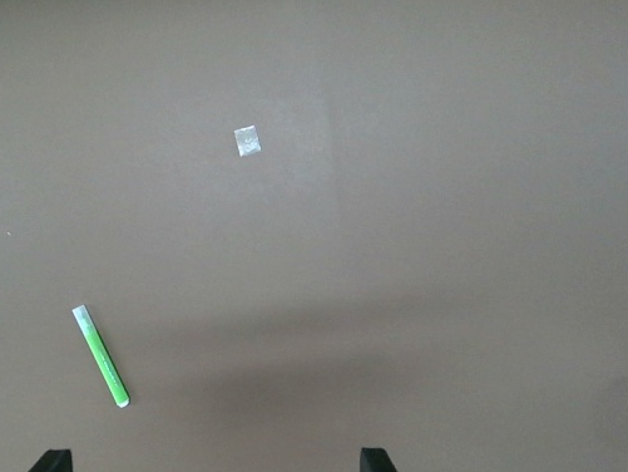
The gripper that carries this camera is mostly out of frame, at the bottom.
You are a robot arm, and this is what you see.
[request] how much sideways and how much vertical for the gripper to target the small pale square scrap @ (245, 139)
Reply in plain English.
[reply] 0.6 centimetres right and 17.9 centimetres up should do it.
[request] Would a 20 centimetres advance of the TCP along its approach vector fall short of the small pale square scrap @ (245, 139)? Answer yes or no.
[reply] Yes.
